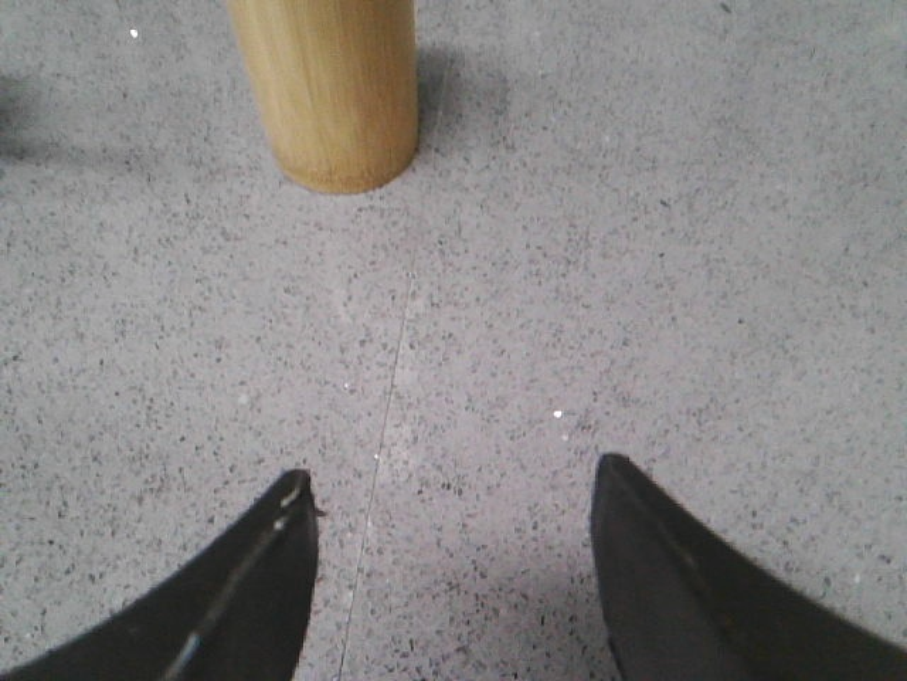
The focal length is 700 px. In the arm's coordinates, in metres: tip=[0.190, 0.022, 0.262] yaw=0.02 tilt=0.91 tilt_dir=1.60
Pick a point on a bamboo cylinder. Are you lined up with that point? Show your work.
Bamboo cylinder: at (326, 88)
Where the gripper would land, going straight down: (479, 646)
Offset right in the picture ≈ -0.056 m
Offset up in the picture ≈ 0.207 m
Picture right, in the arm's axes = (cos(yaw), sin(yaw)) = (cos(0.02), sin(0.02)) = (1.000, 0.020)
Picture up, in the arm's axes = (-sin(yaw), cos(yaw)) = (-0.020, 1.000)
Move = offset right × picture right + offset up × picture up = -0.056 × (1.000, 0.020) + 0.207 × (-0.020, 1.000) = (-0.060, 0.206) m
New position = tip + move = (0.190, 0.022) + (-0.060, 0.206) = (0.130, 0.228) m
Distance to move = √((-0.060)² + 0.206²) = 0.215 m
Lined up (within 0.02 m)? 0.215 ≥ 0.02, so no
